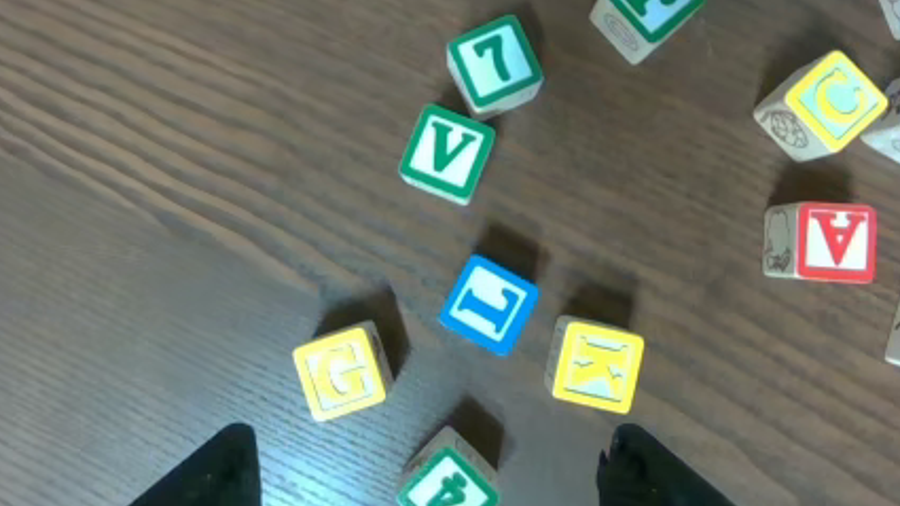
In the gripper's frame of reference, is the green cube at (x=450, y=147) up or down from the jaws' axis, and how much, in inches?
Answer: down by 0.8 in
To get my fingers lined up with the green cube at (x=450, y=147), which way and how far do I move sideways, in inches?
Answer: right by 0.4 in
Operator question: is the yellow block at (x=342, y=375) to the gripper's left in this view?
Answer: yes
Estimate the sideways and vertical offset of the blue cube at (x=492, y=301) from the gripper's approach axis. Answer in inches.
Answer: right by 1.0 in; down by 2.8 in
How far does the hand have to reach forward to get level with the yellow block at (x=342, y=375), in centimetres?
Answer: 14.2 cm
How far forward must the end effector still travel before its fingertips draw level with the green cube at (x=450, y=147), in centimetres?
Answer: 18.3 cm
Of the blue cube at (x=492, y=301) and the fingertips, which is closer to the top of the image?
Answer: the blue cube at (x=492, y=301)
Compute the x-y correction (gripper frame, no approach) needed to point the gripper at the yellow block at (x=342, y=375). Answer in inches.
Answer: left by 1.2 in; down by 3.9 in
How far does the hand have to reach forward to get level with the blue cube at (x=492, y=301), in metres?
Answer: 0.153 m
